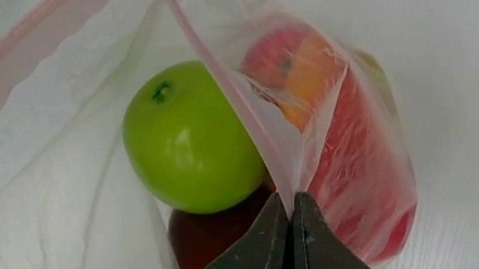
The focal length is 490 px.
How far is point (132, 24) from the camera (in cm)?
44.4
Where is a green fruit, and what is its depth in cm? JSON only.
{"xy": [194, 155], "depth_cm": 24.4}
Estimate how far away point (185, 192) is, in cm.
25.3
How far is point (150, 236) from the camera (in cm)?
42.2
